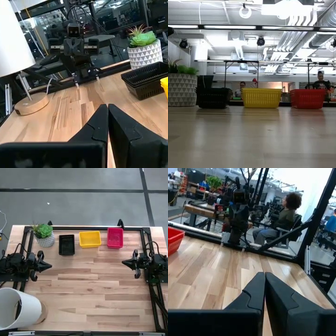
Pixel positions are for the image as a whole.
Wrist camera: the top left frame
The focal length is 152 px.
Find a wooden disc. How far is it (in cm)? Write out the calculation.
Pixel: (31, 103)
Edges: (15, 110), (47, 98)
Apparent size = √((47 − 15)² + (110 − 98)²) = 34 px
True size ≈ 13.6 cm
Distance = focal length × true size ÷ apparent size = 152 × 13.6 ÷ 34 = 60.8 cm
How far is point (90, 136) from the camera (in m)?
0.061
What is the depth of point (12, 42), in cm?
53.3
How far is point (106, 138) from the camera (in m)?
0.061
